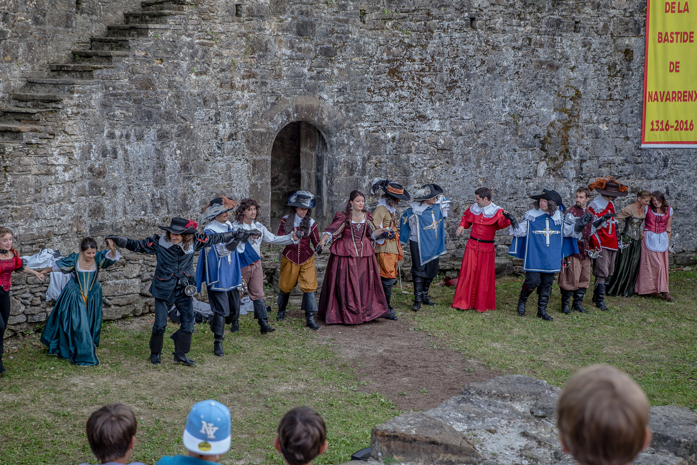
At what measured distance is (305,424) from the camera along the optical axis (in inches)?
108

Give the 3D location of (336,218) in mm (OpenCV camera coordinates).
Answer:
(-150, -177, 8514)

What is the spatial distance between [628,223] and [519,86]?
8.61 feet

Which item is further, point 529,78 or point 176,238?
point 529,78

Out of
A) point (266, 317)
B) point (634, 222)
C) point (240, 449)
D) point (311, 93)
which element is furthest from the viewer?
point (634, 222)

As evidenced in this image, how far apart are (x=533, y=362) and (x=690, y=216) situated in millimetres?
5781

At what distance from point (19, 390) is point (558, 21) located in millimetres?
8949

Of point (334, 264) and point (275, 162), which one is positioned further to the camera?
point (275, 162)

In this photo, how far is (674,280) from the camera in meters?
10.7

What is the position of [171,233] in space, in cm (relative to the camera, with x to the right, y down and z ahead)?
(-176, 1, 677)

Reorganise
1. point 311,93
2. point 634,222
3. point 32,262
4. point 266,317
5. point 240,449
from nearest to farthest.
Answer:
point 240,449, point 32,262, point 266,317, point 311,93, point 634,222

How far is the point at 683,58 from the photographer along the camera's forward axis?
10.8 m

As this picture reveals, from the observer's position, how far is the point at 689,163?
36.6 ft

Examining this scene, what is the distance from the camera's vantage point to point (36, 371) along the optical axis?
260 inches

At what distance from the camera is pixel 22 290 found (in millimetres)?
7530

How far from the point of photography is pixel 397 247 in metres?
9.01

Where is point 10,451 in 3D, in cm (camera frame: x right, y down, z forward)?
(-244, 158, 489)

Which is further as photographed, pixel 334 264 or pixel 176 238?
pixel 334 264

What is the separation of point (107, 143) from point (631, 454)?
7.44 metres

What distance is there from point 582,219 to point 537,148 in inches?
92.6

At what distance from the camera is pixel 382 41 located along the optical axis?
9.93 metres

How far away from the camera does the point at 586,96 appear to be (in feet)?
35.6

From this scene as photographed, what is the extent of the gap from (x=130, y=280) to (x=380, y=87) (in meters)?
4.46
